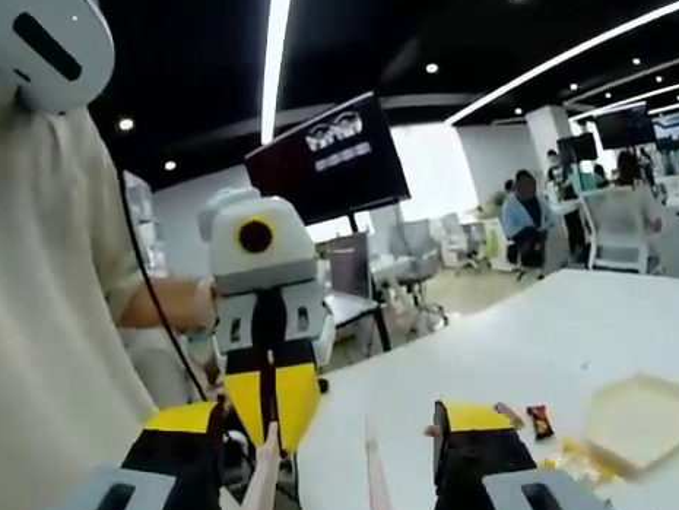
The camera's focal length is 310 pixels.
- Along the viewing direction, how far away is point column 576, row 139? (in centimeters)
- Roughly 276.3 cm from the viewpoint.
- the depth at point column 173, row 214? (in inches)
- I'd estimate 174.3 in.
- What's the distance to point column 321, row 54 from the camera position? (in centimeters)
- Approximately 279.3 cm.
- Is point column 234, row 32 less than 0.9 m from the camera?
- No
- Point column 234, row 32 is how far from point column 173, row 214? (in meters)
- I'd say 3.238 m.
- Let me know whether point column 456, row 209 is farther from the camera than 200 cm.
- Yes
